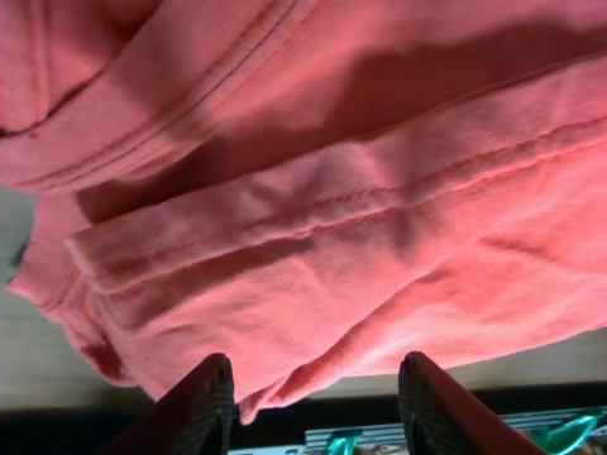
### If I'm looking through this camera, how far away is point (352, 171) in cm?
11.9 centimetres

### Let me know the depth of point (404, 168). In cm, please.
12.0 centimetres

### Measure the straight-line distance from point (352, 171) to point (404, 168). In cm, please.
1.6 centimetres

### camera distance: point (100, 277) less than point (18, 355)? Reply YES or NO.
YES

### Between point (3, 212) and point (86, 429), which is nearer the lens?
point (3, 212)

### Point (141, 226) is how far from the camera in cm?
12.4 centimetres

